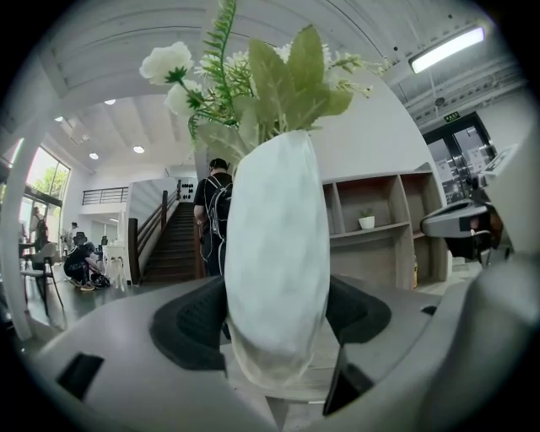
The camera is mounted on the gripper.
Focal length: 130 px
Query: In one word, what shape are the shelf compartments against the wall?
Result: Rectangular
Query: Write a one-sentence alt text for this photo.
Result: A fisheye view of a gripper at a white vase of flowers and leaves, with a staircase, shelves and people in the background.
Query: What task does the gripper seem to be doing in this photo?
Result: Gripping a vase
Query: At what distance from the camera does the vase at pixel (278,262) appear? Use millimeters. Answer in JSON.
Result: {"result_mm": 61}
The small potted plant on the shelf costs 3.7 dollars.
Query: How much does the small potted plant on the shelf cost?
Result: The small potted plant costs 3.7 dollars.
